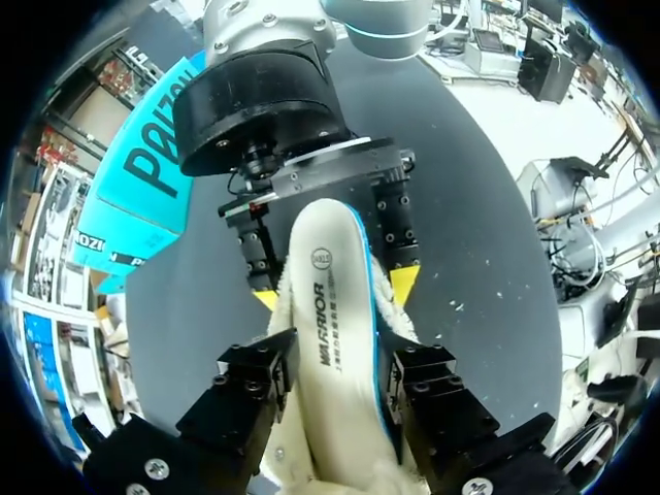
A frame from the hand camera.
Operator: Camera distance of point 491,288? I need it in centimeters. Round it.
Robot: approximately 14 cm
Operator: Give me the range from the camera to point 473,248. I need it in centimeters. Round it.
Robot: approximately 15 cm
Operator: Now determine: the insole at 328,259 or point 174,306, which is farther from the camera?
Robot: point 174,306
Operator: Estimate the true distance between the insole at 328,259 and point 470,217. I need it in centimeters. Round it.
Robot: approximately 13 cm
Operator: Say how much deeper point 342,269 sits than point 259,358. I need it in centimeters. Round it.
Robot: approximately 4 cm
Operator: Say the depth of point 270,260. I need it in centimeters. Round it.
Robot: approximately 15 cm
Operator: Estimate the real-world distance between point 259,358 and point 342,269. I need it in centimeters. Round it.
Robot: approximately 6 cm
